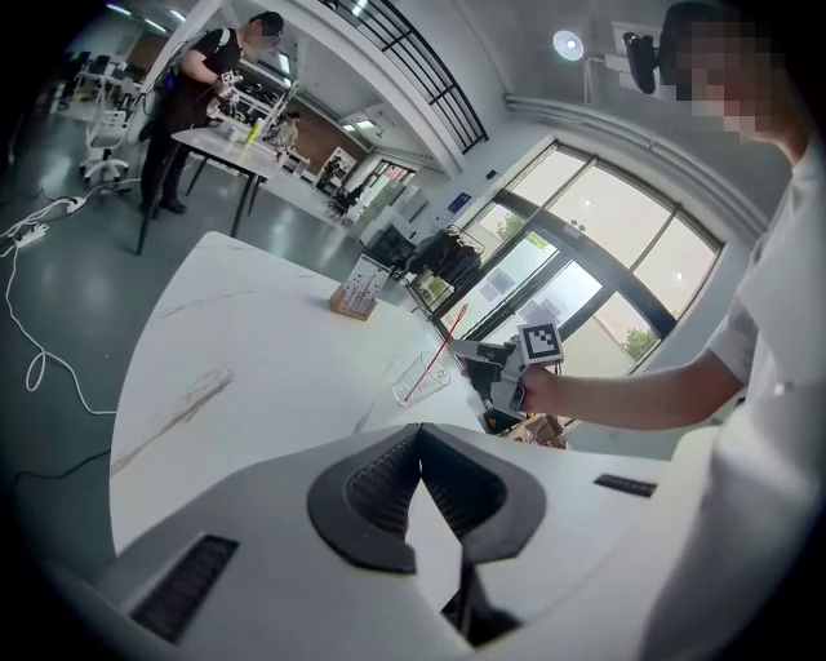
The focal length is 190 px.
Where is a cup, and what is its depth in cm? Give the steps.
Pixel: (411, 389)
Endpoints: (407, 369), (431, 393)
Size in pixels = √((431 - 407)² + (393 - 369)²) = 34 px
Actual size ≈ 6.5 cm
Depth = focal length · actual size / size in pixels = 190 · 6.5 / 34 = 36.3 cm
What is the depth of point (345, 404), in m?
0.290
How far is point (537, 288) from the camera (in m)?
2.558
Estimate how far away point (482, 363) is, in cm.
33.3
